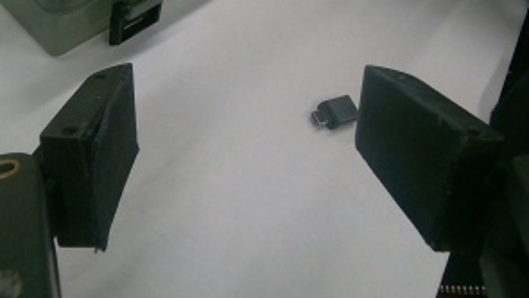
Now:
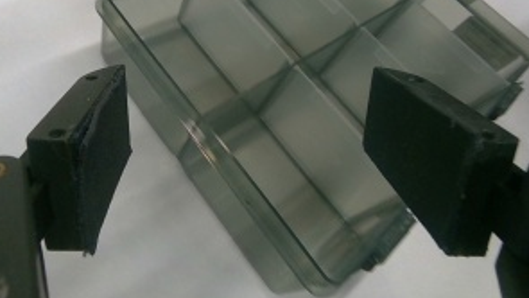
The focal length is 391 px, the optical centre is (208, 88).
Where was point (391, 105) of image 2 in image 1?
on the gripper
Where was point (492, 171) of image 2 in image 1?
on the gripper
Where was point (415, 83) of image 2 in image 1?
on the gripper
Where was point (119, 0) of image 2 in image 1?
out of view
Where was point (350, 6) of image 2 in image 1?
out of view
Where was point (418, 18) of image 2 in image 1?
out of view
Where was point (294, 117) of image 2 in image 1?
out of view
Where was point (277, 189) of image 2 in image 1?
out of view
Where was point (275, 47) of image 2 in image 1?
out of view
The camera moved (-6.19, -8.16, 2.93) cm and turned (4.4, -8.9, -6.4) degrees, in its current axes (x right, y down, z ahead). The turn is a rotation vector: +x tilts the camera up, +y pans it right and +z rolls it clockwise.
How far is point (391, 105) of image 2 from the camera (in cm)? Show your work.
In image 1: it moves with the camera, so can't triangulate
Depth by eye ≈ 9.1 cm
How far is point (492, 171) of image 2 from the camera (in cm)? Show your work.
In image 1: it moves with the camera, so can't triangulate
Depth by eye ≈ 6.9 cm
